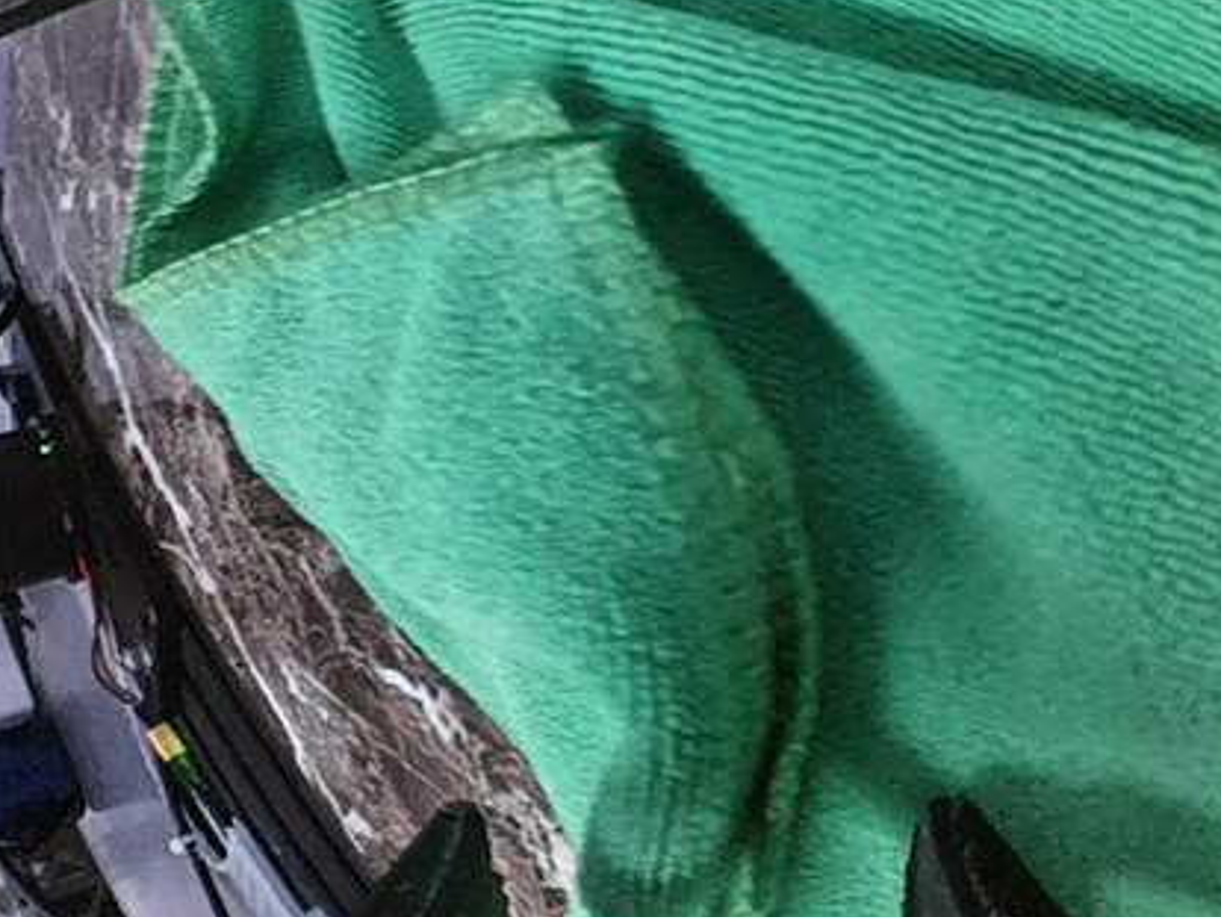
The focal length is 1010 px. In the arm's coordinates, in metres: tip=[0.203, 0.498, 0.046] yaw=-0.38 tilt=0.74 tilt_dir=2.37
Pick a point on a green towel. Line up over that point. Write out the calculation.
Green towel: at (895, 299)
Spot straight below the gripper: (705, 851)
Error right in the image ≈ 0.013 m
Error up in the image ≈ 0.056 m
Image right, in the arm's axes = (cos(yaw), sin(yaw)) = (cos(-0.38), sin(-0.38)) = (0.929, -0.371)
Image up, in the arm's axes = (-sin(yaw), cos(yaw)) = (0.371, 0.929)
Move = error right × image right + error up × image up = 0.013 × (0.929, -0.371) + 0.056 × (0.371, 0.929) = (0.033, 0.047) m
Target = tip + move = (0.203, 0.498) + (0.033, 0.047) = (0.236, 0.545) m
Length of the move = √(0.033² + 0.047²) = 0.057 m
Already lined up (within 0.02 m)? 0.057 ≥ 0.02, so no
